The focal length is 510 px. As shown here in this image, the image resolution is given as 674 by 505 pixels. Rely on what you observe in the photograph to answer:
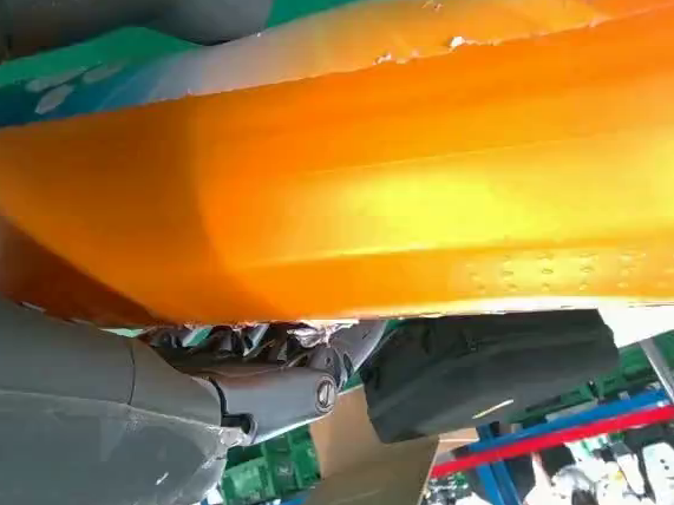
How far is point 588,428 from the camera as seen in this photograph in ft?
7.40

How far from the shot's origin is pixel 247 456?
2.84 m

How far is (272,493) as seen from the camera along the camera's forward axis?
105.78 inches

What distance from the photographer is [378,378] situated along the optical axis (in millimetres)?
639

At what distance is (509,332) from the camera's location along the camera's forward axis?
524 mm

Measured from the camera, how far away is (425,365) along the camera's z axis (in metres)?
0.56

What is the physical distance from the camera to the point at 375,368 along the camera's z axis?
64.2 centimetres

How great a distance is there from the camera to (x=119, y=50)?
0.18m
